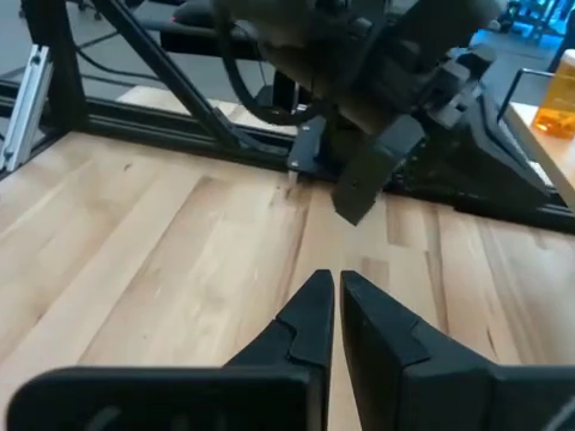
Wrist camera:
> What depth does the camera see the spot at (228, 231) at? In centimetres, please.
41.0
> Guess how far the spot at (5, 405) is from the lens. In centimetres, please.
25.6
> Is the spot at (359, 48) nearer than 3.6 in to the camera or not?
no
